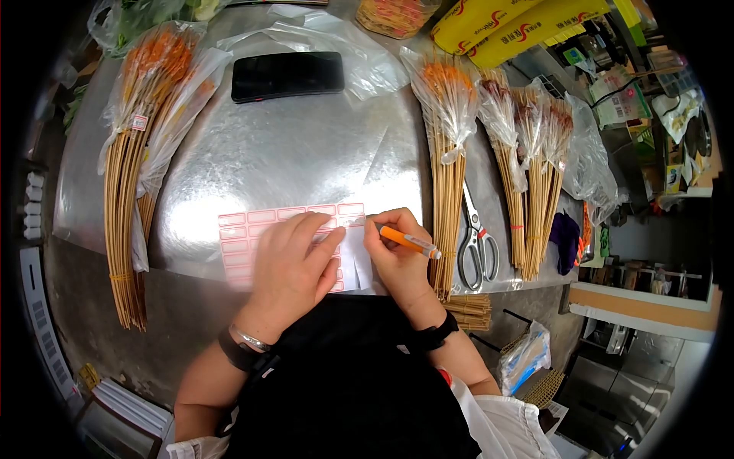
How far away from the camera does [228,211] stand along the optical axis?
25.3 cm

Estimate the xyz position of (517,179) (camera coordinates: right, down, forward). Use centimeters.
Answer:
(26.5, -9.6, 35.8)

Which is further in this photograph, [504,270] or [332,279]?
[504,270]

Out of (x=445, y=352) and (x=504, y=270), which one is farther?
(x=504, y=270)

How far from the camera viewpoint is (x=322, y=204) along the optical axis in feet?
0.974

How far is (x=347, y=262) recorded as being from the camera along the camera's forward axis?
31.1 centimetres

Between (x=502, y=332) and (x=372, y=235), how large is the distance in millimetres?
1579

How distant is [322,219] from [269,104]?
0.185 meters

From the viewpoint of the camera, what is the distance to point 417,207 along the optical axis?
13.84 inches

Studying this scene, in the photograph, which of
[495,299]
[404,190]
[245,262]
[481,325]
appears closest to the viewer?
[245,262]

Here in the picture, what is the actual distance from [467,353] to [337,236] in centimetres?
24.6

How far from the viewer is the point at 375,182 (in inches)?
12.72

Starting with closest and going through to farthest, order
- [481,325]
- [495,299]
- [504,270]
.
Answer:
1. [504,270]
2. [481,325]
3. [495,299]

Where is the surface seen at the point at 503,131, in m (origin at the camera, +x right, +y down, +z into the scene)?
(0.238, -0.183, 0.345)

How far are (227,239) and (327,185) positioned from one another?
149 millimetres

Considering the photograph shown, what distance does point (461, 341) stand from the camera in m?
0.288

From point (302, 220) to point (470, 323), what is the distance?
82.3cm

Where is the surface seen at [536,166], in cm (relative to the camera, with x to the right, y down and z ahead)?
(32.0, -12.8, 35.9)

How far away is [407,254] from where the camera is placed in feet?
0.886

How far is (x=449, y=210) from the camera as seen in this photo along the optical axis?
32.3cm

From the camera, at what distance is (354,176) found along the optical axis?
1.030ft

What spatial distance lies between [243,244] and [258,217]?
0.040m

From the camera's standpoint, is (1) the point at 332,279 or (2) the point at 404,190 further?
(2) the point at 404,190
